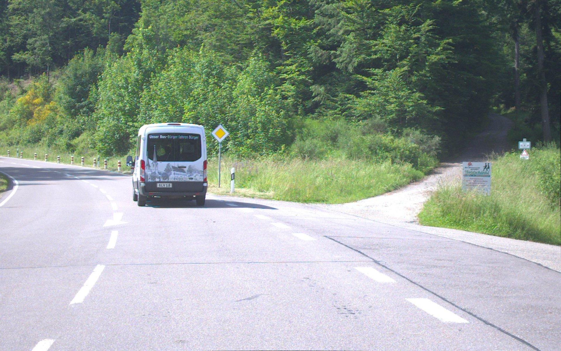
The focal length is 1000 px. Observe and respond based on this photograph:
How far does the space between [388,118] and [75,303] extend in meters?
48.3

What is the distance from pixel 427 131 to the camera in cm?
5670

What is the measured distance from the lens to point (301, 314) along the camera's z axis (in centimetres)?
969

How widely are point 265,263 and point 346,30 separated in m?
52.9

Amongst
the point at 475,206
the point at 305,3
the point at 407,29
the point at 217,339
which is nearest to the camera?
the point at 217,339

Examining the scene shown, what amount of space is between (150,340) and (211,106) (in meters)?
52.8

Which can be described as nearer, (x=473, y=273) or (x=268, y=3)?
(x=473, y=273)

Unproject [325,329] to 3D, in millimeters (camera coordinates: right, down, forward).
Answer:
(422, 1393, 8912)

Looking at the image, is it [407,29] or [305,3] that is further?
[305,3]

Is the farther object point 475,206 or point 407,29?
point 407,29

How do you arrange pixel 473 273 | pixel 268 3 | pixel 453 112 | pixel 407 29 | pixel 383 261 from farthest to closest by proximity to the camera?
pixel 268 3
pixel 453 112
pixel 407 29
pixel 383 261
pixel 473 273

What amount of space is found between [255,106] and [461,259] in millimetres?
43118

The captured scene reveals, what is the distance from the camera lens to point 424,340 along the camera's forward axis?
8.38 metres

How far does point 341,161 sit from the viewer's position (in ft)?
142

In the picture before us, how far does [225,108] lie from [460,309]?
167ft

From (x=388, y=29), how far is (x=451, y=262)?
48145 millimetres

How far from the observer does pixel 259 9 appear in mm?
74482

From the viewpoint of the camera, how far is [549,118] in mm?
73157

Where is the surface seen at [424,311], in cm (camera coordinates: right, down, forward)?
(144, 137, 987)

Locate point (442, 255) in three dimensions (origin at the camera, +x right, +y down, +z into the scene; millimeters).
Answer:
(2605, 1314, 15879)

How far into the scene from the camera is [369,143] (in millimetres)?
51619

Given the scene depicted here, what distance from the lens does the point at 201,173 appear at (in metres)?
28.5

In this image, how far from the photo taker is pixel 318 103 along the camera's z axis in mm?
68398
